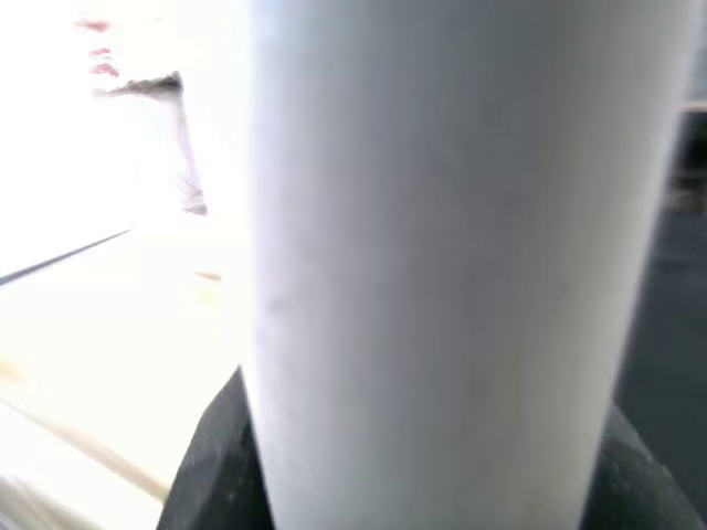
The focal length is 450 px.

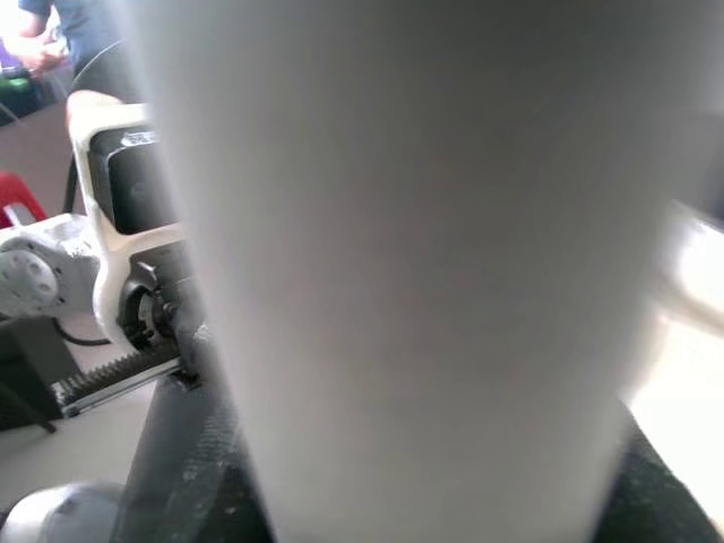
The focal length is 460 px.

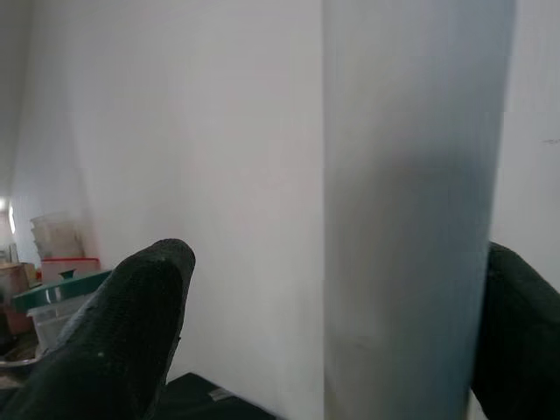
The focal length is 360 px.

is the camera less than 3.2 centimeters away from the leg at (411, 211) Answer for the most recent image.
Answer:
Nope
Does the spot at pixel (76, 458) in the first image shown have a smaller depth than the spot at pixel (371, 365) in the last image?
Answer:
Nope
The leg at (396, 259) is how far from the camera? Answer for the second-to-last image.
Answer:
4.7 centimeters
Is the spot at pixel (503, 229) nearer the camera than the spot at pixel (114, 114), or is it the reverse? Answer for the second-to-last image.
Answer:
The spot at pixel (503, 229)
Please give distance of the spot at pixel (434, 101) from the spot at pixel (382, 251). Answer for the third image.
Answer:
2.8 centimeters
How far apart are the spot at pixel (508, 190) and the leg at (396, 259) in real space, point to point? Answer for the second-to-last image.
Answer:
1.3 centimeters
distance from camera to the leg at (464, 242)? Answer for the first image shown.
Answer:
4.7 centimeters
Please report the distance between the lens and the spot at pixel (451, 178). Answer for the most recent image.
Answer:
6.2 centimeters
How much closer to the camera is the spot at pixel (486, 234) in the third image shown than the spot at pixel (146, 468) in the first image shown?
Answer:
17.9 centimeters
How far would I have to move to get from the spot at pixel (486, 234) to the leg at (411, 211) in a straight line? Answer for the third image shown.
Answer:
1.7 centimeters
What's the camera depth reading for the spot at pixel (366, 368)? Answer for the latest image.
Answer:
7.1 centimeters
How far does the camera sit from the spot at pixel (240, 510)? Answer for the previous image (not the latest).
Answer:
6.2 centimeters
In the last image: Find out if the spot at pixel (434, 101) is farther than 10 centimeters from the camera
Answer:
Nope
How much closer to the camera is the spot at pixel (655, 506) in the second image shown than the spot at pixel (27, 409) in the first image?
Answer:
23.3 centimeters
